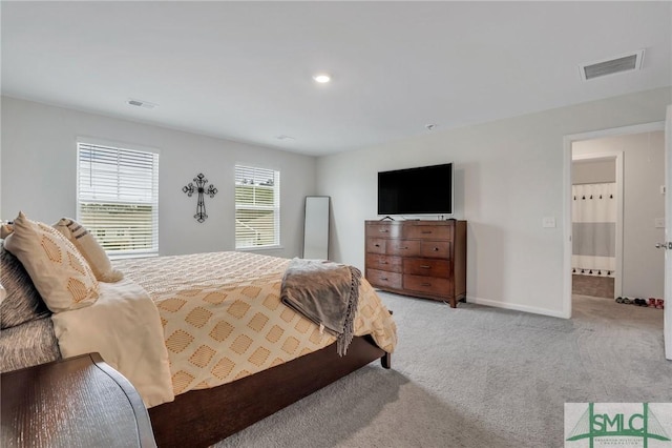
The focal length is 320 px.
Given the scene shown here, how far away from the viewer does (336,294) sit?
2043 mm

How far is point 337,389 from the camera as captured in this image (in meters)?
2.07

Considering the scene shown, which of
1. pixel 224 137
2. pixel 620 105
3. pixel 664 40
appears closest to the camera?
pixel 664 40

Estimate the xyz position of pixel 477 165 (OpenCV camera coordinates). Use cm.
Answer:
(187, -77, 427)

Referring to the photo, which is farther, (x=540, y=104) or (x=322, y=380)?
(x=540, y=104)

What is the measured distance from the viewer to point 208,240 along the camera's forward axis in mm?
4789

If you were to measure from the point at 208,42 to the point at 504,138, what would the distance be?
137 inches

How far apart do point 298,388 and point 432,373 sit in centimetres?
100

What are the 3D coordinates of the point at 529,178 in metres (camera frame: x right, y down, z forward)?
(2.31, -0.55, 3.85)

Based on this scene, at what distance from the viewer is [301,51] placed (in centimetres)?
241

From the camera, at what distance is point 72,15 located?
200 cm

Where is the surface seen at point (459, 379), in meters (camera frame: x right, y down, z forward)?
(0.85, 1.07, 2.22)

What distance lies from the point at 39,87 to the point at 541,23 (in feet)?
14.0

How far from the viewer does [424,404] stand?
192 centimetres

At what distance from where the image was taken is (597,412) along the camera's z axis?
1824 mm

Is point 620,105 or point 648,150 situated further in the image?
point 648,150

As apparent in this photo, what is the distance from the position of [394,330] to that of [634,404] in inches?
56.3

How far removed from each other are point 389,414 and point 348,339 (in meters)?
0.46

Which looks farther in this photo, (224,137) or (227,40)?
(224,137)

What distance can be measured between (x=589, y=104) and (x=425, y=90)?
73.4 inches

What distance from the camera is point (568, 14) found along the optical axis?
6.50 feet

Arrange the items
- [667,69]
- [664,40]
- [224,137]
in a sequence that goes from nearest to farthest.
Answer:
[664,40]
[667,69]
[224,137]

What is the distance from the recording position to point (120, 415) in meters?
0.65
